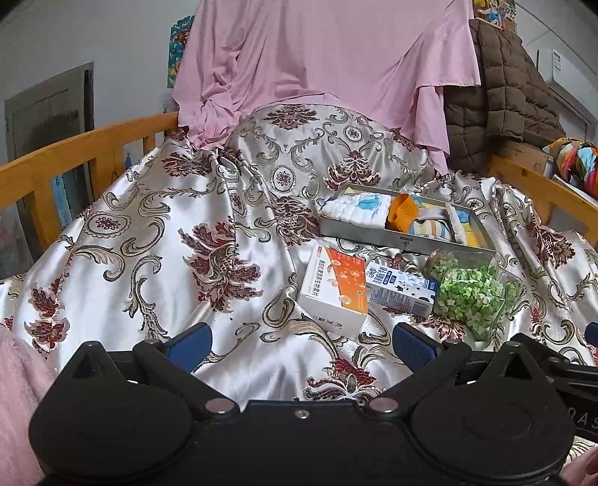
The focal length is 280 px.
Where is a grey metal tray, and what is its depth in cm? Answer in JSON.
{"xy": [374, 234], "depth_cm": 50.0}
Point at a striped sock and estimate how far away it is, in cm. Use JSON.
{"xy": [426, 229], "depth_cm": 49.2}
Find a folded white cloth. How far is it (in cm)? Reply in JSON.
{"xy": [359, 209], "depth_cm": 50.7}
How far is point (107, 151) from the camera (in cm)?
45.5
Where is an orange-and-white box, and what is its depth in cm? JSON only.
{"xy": [336, 288], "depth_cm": 31.4}
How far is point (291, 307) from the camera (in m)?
0.279
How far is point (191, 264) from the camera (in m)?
0.306
